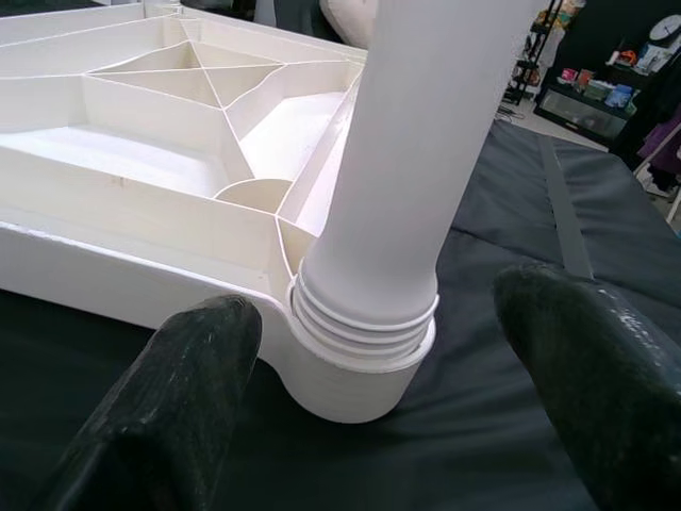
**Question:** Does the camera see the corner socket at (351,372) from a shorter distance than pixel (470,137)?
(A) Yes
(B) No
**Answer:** (B) No

